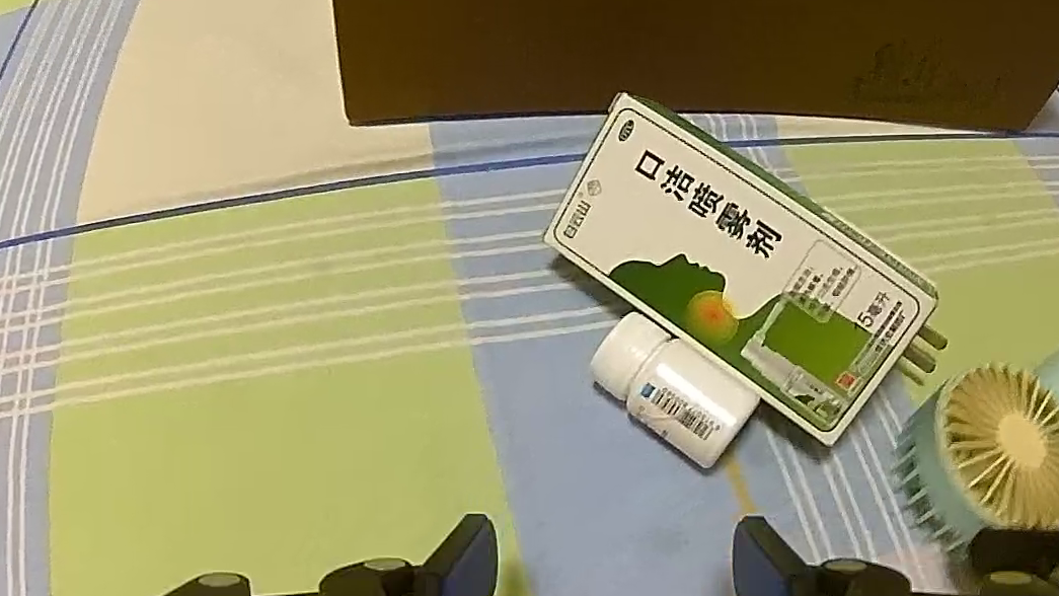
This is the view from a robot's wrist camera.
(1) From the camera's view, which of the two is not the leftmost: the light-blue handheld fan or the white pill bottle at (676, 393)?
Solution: the light-blue handheld fan
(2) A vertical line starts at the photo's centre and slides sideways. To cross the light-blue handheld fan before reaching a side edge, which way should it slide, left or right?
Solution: right
